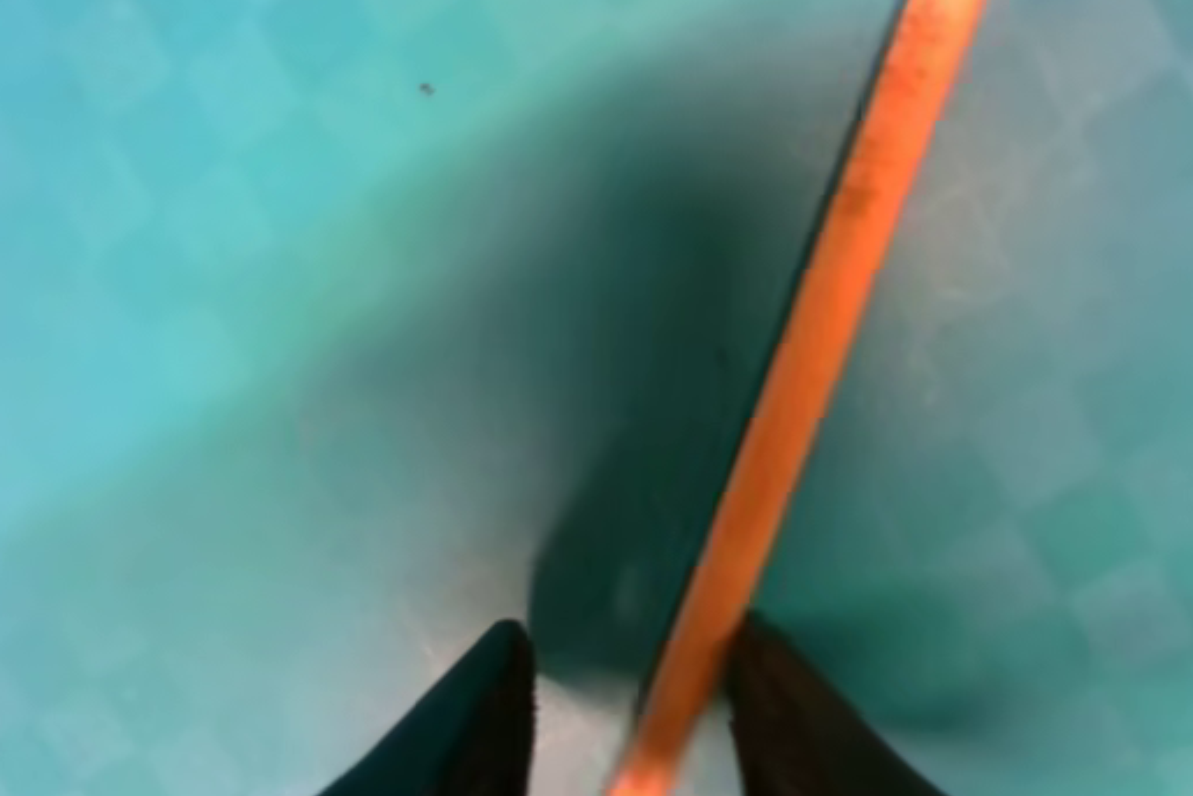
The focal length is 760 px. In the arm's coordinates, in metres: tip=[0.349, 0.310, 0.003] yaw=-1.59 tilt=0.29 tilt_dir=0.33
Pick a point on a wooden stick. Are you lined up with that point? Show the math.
Wooden stick: pixel (760, 481)
Going straight down, the gripper lands at: (633, 644)
Error right in the picture ≈ 0.016 m
Error up in the picture ≈ 0.023 m
Picture right, in the arm's axes = (cos(yaw), sin(yaw)) = (cos(-1.59), sin(-1.59)) = (-0.019, -1.000)
Picture up, in the arm's axes = (-sin(yaw), cos(yaw)) = (1.000, -0.019)
Move = error right × picture right + error up × picture up = 0.016 × (-0.019, -1.000) + 0.023 × (1.000, -0.019) = (0.023, -0.016) m
Target = tip + move = (0.349, 0.310) + (0.023, -0.016) = (0.372, 0.294) m
Length of the move = √(0.023² + (-0.016)²) = 0.028 m
Lined up (within 0.02 m)? 0.028 ≥ 0.02, so no
